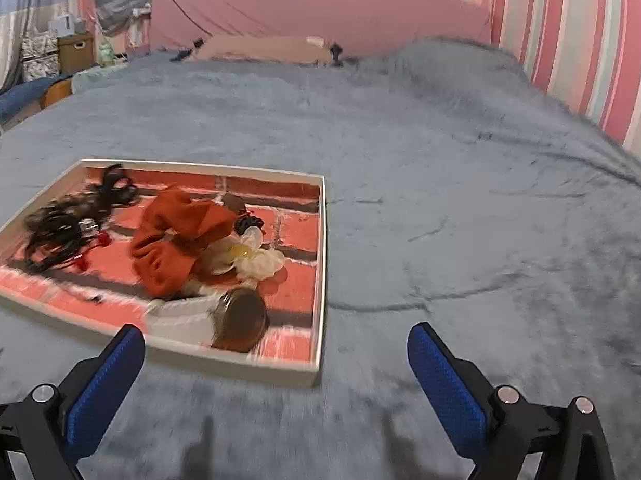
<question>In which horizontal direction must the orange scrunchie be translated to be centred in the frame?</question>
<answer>right</answer>
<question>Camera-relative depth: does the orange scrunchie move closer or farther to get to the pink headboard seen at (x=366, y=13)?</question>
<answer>farther</answer>
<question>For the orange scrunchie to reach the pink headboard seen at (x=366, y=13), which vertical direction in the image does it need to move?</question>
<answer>up</answer>
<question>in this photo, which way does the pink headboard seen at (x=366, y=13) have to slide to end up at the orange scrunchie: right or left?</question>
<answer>left</answer>
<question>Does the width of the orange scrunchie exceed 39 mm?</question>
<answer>yes</answer>
